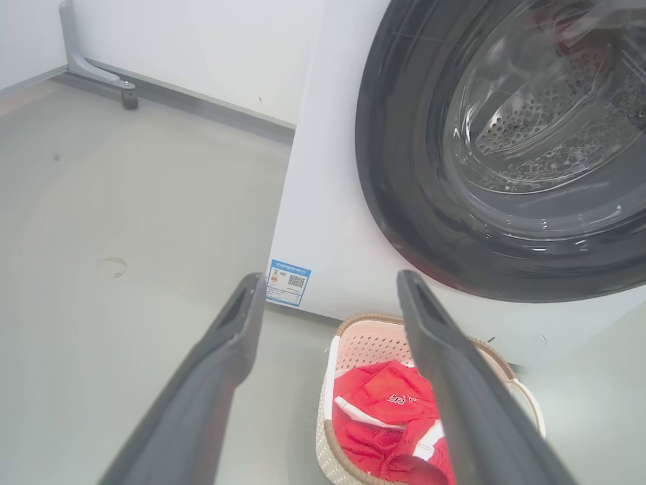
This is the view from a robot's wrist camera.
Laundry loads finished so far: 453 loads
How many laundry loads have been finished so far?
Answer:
So far, 453 loads have been finished.
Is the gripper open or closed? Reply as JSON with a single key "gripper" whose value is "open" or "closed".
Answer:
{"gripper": "open"}
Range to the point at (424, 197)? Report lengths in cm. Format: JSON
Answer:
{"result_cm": 39.9}
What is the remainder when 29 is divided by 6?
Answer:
The remainder is 5.
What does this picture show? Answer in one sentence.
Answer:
It shows a gripper's two fingers near a basket of red and white clothing in front of a washing machine.
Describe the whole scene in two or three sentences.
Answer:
A white front-loading washing machine with a dark round door frame stands on a pale grey floor, with a small blue and white sticker near its lower corner. In front of it is a light-coloured basket holding red and white clothing. Two grey gripper fingers reach in from the bottom, and white panels stand in the background.
